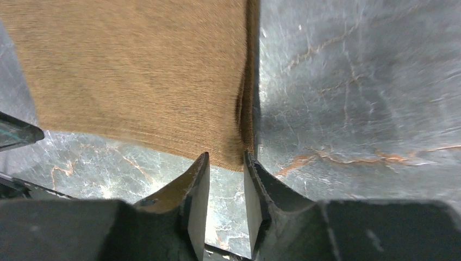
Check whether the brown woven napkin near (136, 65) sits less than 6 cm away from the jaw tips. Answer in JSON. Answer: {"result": false}
